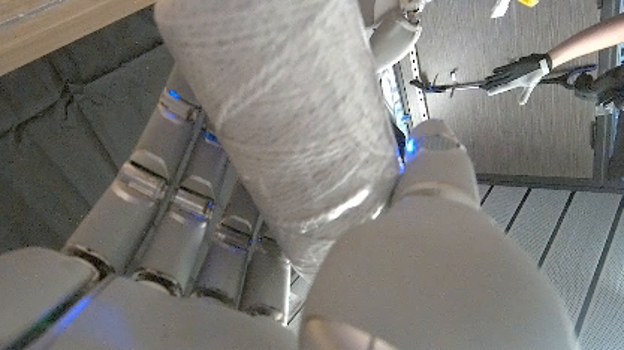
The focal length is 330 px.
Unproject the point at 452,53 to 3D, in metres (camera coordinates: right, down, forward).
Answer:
(0.729, -0.585, 1.971)

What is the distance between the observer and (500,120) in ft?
6.450

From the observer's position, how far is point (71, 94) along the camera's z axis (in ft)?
2.093

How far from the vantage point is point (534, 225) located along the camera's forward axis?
1.813 meters

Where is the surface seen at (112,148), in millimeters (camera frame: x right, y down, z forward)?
(-452, -55, 709)

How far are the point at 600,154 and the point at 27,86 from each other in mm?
2211

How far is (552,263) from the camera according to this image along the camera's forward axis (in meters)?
1.617

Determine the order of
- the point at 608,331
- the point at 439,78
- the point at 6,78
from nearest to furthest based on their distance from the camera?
the point at 6,78, the point at 608,331, the point at 439,78

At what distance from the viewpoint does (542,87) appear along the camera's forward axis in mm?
1763

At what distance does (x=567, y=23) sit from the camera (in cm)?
163.8

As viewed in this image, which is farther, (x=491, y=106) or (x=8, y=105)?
(x=491, y=106)

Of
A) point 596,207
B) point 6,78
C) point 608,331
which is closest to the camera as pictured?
point 6,78

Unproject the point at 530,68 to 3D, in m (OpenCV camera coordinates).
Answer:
(0.815, -0.362, 1.439)

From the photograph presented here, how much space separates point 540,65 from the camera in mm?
1432

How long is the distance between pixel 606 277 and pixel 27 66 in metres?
2.038

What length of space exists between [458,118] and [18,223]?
2107 millimetres

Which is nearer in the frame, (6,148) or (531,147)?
(6,148)

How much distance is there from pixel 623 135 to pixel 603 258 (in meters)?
0.514

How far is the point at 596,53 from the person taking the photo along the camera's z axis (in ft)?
5.176

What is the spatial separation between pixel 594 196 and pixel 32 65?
7.486 ft

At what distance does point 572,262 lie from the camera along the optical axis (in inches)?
62.62

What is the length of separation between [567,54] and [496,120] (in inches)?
24.46
